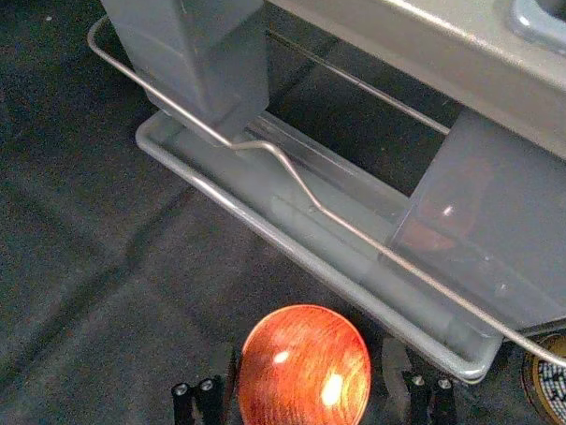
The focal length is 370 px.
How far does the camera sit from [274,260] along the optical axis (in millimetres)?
211

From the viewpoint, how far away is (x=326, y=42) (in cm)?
28.9

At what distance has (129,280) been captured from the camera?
208mm

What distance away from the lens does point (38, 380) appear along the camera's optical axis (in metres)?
0.188

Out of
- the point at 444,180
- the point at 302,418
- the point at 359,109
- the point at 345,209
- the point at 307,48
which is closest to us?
the point at 444,180

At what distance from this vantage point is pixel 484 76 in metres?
0.061

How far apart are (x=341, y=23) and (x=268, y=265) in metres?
0.154

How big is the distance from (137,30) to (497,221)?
0.150 metres

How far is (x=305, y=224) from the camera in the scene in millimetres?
208

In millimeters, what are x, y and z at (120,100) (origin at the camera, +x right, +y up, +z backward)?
(-116, 80, -262)

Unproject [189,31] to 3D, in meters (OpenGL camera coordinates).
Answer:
(-0.033, 0.065, -0.131)

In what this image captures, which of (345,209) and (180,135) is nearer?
(345,209)

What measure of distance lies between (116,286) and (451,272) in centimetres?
17.3

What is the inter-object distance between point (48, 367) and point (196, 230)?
10.5cm

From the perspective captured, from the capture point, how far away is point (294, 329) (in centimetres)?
17.2

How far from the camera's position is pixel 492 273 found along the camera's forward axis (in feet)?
0.384

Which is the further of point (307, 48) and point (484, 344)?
point (307, 48)

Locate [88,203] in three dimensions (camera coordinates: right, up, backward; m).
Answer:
(-0.121, 0.006, -0.228)

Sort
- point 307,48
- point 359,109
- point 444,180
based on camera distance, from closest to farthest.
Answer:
1. point 444,180
2. point 359,109
3. point 307,48

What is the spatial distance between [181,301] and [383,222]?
4.84 inches

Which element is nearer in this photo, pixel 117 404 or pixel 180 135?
pixel 117 404

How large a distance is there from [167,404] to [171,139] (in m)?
0.152

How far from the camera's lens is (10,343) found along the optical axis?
19.6 centimetres
